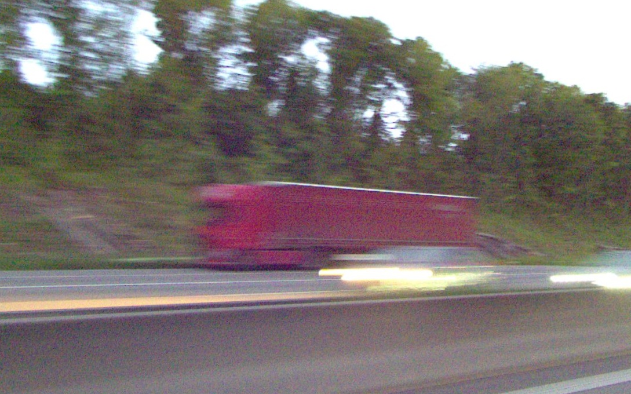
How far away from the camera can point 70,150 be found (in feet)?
164

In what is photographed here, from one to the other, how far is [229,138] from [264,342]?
62.4m

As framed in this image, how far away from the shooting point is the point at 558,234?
7965cm

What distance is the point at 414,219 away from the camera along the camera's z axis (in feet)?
104

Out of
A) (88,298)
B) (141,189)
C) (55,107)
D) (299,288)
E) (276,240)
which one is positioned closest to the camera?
(88,298)

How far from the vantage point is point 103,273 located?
22.1m

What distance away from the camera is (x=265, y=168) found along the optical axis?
57983 mm

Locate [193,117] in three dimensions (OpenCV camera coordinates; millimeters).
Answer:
(-11247, -6967, 52047)

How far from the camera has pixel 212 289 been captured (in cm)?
1686

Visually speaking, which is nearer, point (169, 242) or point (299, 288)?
point (299, 288)

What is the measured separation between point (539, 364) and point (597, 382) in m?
0.65

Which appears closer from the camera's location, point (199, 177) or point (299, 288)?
point (299, 288)

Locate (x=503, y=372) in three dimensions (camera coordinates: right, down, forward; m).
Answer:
(2.03, 1.83, 6.28)

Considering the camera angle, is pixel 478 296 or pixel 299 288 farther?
pixel 299 288

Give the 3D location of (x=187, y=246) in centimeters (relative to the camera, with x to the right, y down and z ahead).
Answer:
(-906, 336, 3953)

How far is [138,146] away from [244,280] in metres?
39.1

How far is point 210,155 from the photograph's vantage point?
5008 centimetres

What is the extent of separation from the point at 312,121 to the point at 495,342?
6306 cm

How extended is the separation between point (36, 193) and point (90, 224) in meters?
6.45

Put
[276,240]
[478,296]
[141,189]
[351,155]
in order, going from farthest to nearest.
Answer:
[351,155] → [141,189] → [276,240] → [478,296]

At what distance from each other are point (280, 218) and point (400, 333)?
21.1 metres

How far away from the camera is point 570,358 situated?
700 centimetres

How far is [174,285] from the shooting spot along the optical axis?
18045mm
